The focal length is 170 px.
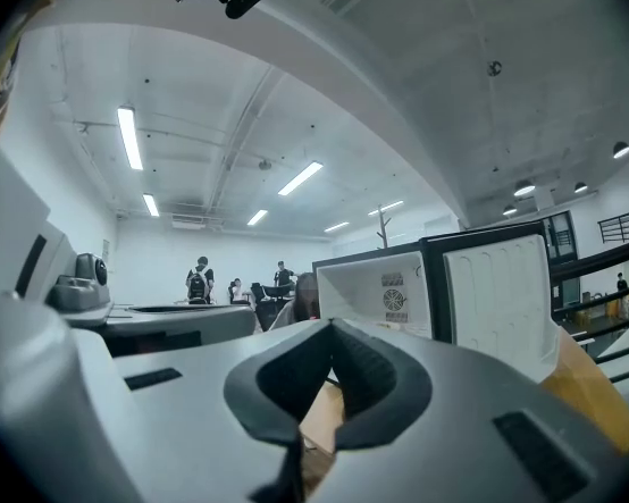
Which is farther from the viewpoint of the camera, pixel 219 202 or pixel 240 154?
pixel 219 202

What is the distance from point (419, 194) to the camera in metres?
4.331

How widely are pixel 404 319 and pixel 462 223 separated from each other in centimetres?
509.8

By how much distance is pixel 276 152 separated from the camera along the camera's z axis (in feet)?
9.623

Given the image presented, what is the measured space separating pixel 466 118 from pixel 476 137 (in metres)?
0.663

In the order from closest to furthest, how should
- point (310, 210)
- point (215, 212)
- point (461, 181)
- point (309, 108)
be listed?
point (309, 108) < point (461, 181) < point (215, 212) < point (310, 210)

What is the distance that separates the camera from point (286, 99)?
1843mm

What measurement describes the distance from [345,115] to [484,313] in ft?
9.717

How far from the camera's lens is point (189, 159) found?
2.516 metres

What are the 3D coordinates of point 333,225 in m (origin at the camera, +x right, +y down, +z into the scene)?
(0.639, -0.898, 5.802)

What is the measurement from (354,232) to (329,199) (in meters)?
1.536

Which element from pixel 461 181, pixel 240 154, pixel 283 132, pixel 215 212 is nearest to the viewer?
pixel 283 132

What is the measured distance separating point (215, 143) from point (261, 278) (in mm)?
3897

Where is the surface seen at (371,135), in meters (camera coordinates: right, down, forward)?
(1.007, -2.102, 2.590)

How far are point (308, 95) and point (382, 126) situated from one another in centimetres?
163.6

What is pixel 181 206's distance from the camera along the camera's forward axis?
152.68 inches

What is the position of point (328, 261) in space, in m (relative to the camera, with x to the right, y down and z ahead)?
(0.046, 0.034, 0.556)

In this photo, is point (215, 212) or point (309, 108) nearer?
point (309, 108)

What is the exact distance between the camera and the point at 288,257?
5498 millimetres

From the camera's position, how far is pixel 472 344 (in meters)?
0.235

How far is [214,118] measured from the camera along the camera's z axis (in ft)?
5.855

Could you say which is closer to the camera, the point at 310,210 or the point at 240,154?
the point at 240,154

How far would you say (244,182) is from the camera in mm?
3699
